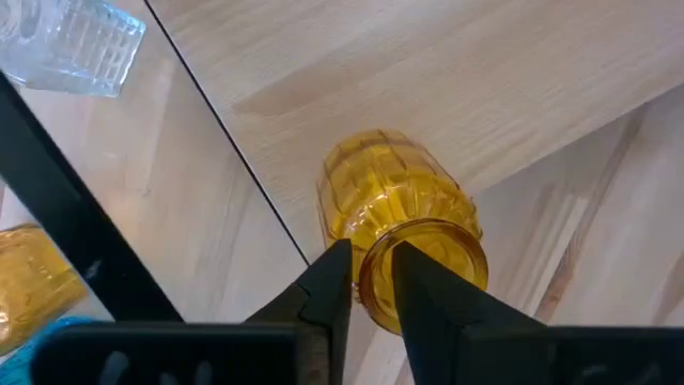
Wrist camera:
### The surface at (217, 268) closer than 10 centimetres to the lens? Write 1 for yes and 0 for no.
0

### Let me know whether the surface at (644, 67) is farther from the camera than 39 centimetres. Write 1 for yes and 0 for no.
0

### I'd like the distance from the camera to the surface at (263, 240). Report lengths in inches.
9.8 inches

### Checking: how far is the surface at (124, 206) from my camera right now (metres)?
0.237 metres

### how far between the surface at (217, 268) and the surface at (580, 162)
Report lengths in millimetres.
279 millimetres

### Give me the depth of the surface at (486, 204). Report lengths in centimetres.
25.6 centimetres

